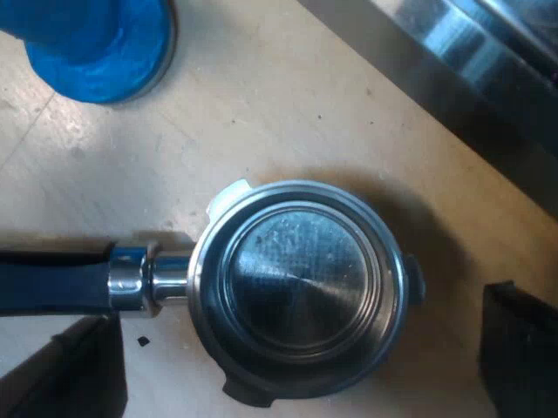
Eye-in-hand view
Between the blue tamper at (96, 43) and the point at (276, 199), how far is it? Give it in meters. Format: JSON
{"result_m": 0.072}
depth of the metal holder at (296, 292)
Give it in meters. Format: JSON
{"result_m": 0.163}
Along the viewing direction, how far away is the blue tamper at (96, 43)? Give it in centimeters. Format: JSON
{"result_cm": 16.1}
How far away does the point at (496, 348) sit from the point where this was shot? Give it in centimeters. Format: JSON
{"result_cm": 9.5}
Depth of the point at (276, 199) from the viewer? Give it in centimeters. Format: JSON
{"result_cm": 15.3}
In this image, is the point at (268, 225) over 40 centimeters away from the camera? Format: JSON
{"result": false}
